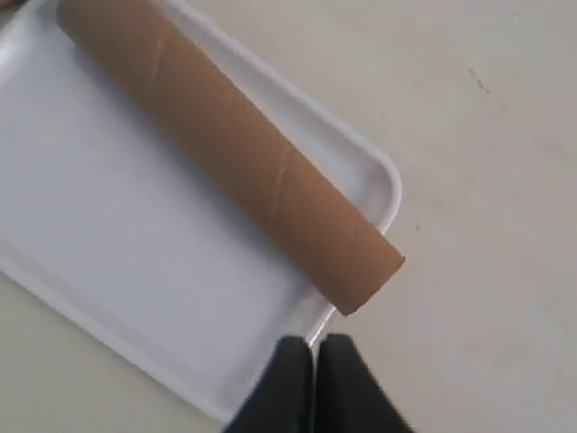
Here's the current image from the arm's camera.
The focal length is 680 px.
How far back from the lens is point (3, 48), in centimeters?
42.2 centimeters

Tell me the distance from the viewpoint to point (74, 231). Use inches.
16.4 inches

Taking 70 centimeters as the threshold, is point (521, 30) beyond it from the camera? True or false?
False

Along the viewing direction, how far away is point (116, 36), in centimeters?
38.9 centimeters

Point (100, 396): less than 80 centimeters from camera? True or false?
True

